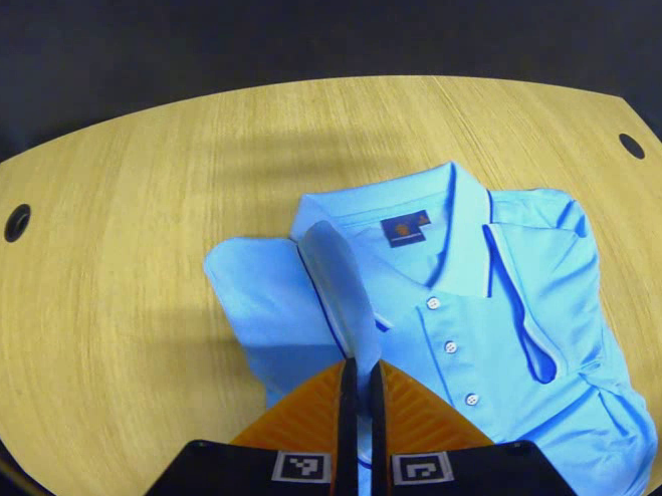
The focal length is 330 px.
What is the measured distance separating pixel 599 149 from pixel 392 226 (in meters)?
0.337

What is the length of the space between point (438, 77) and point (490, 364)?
0.388 meters

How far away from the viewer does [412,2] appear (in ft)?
0.725

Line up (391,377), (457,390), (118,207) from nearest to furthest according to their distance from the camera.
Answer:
(391,377)
(457,390)
(118,207)

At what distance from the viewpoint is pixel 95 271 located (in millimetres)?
247

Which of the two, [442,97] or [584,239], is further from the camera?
[442,97]

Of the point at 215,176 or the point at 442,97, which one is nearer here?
the point at 215,176

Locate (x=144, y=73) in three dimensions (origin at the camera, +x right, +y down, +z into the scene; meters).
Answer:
(-0.223, -0.220, 0.272)

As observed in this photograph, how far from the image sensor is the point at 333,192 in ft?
0.872

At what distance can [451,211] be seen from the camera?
0.247m

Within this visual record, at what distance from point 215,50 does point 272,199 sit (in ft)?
0.671

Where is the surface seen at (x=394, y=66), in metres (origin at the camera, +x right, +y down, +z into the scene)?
(0.073, -0.253, 0.331)

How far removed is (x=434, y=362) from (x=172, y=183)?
29.3 centimetres

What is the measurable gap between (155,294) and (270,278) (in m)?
0.111

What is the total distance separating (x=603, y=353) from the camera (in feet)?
0.601

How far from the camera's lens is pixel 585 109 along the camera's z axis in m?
0.336

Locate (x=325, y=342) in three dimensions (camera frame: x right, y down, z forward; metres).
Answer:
(-0.004, 0.069, 0.196)

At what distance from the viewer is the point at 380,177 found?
283 mm

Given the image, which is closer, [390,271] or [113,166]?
[390,271]

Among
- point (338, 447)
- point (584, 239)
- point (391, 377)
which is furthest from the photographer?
point (584, 239)

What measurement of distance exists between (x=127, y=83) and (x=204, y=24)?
133mm

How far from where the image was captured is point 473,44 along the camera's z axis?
0.283m

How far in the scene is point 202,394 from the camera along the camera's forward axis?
204mm
